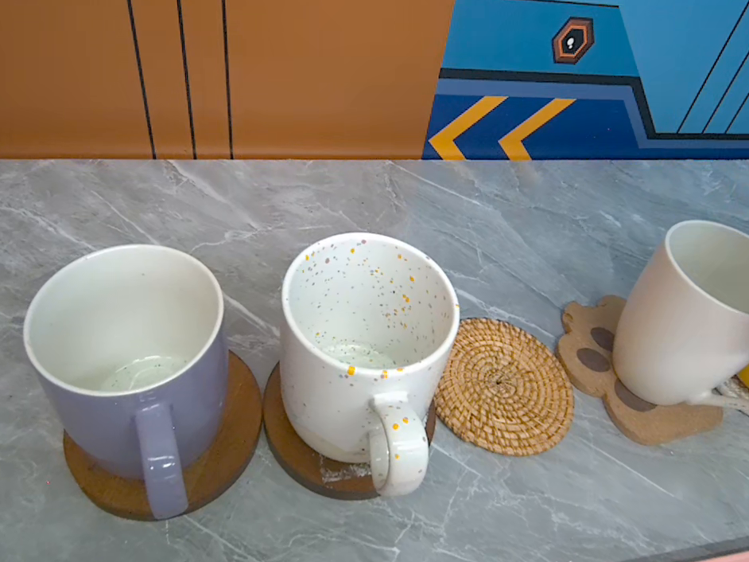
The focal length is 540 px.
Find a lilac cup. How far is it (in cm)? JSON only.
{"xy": [126, 358], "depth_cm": 31.3}
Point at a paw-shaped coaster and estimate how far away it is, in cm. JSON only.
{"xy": [655, 418], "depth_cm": 37.2}
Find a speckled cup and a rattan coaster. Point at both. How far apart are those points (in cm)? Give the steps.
Speckled cup: pixel (365, 338), depth ≈ 34.8 cm
Rattan coaster: pixel (504, 386), depth ≈ 37.2 cm
Gap in the image plane ≈ 10.2 cm
Depth gap = 37.2 - 34.8 = 2.4 cm
Distance = √(gap in the image plane² + depth gap²) = √(10.2² + 2.4²) = 10.5 cm
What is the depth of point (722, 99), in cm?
63.1
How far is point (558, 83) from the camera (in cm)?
56.6
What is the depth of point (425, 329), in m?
0.306
